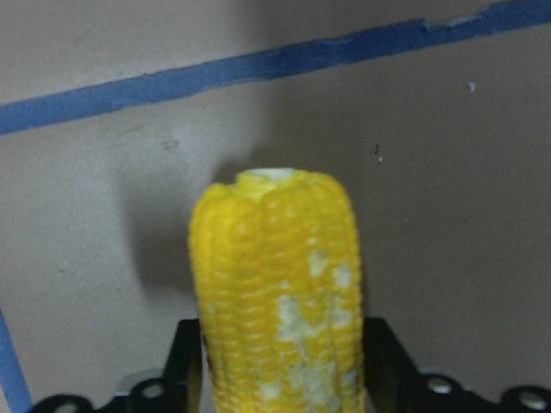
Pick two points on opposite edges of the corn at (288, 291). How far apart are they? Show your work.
Real span ~ 4.9 cm
Opposite edges: (196, 294), (360, 289)
Span in the image = sqrt((360 - 196)**2 + (294 - 289)**2) = 164 px
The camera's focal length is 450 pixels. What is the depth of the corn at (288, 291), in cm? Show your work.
Depth = focal length * real span / span in the image = 450 * 4.9 / 164 = 13.4 cm
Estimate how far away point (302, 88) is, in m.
0.16
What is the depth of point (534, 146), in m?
0.16
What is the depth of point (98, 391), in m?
0.18
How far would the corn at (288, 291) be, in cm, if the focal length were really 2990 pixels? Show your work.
Depth = focal length * real span / span in the image = 2990 * 4.9 / 164 = 89.3 cm
